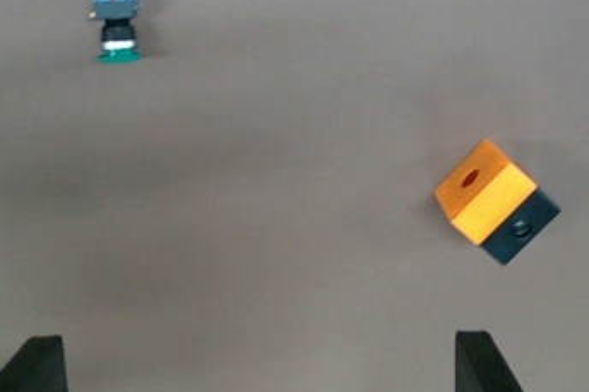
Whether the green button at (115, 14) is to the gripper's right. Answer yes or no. no
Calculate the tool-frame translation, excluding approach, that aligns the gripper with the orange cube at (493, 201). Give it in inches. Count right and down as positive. 6.8, 2.6
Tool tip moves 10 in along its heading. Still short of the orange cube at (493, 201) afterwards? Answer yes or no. yes
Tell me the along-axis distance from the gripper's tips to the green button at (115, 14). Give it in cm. 41.1
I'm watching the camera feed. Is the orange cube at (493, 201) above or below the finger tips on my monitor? above
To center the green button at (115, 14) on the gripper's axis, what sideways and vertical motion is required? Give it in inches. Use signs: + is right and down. -5.7, -3.5
